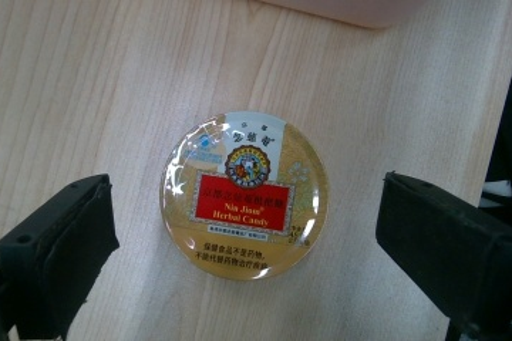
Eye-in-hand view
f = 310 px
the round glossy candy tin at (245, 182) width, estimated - 6.8 centimeters
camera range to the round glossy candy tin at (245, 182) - 12.7 centimeters
